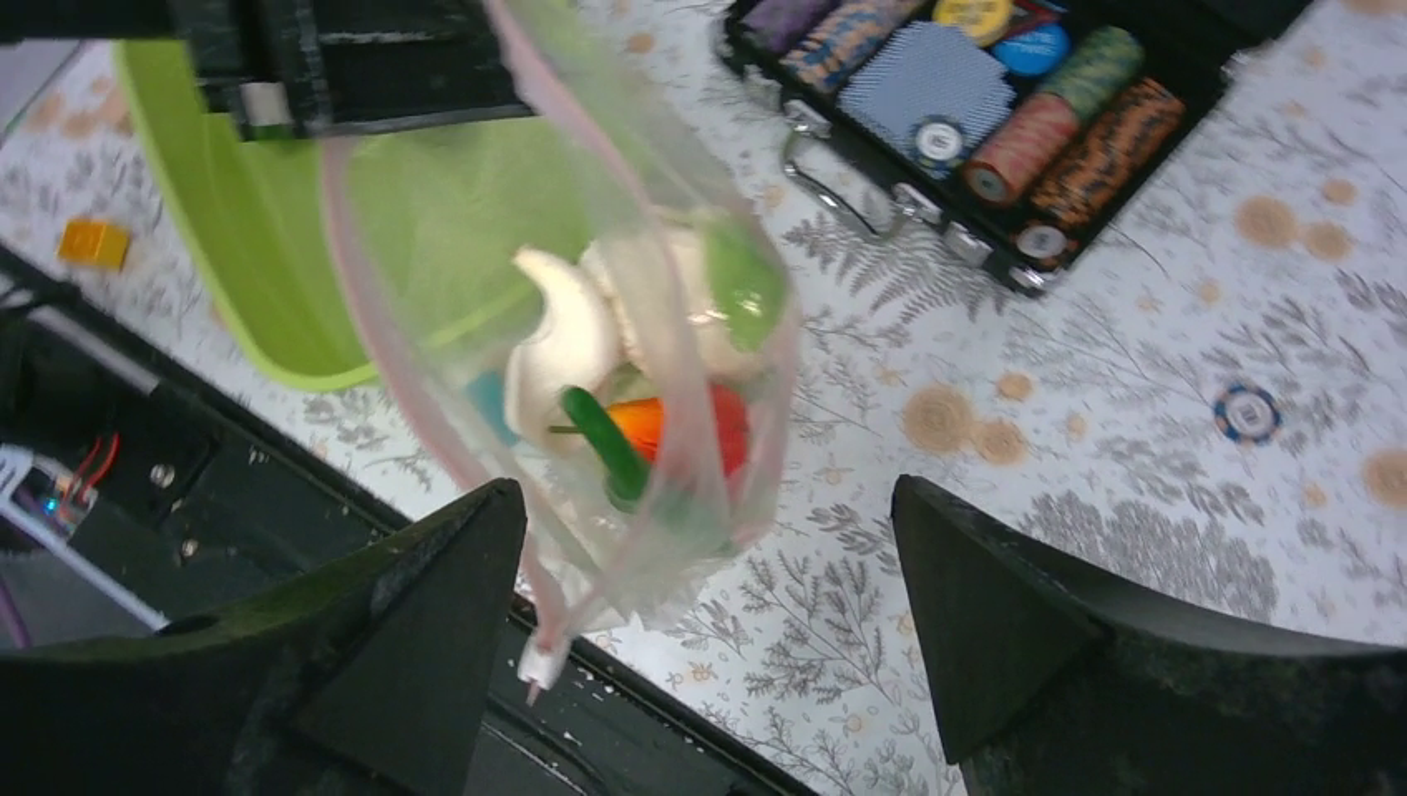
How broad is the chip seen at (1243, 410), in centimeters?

4

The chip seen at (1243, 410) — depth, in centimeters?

45

